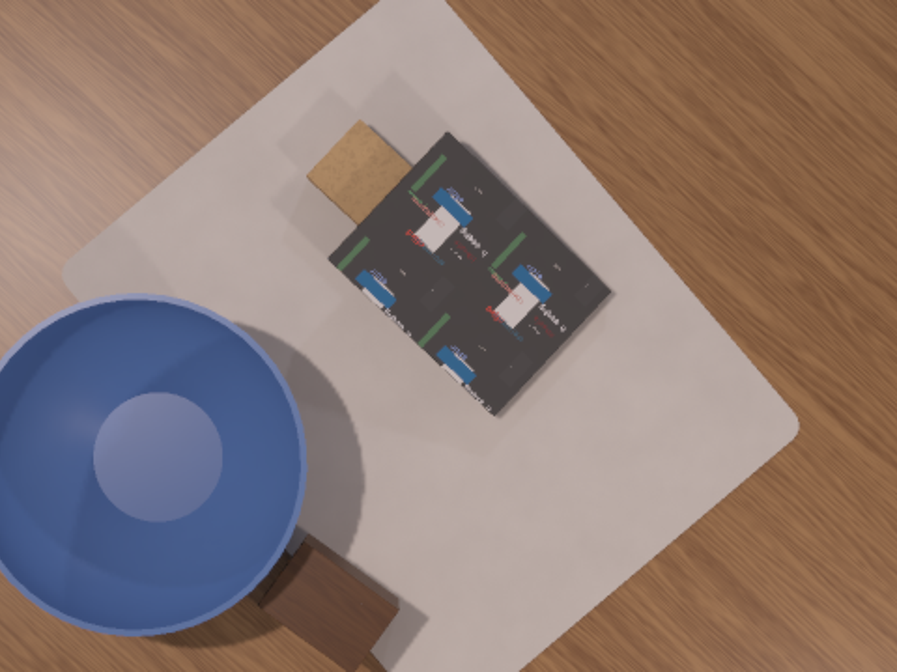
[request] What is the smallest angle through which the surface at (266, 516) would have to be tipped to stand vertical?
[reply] Approx. 35 degrees.
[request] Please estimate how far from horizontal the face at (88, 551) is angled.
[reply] Approx. 48 degrees.
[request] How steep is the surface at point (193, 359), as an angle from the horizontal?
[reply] Approx. 47 degrees.
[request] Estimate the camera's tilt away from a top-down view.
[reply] Approx. 3 degrees.
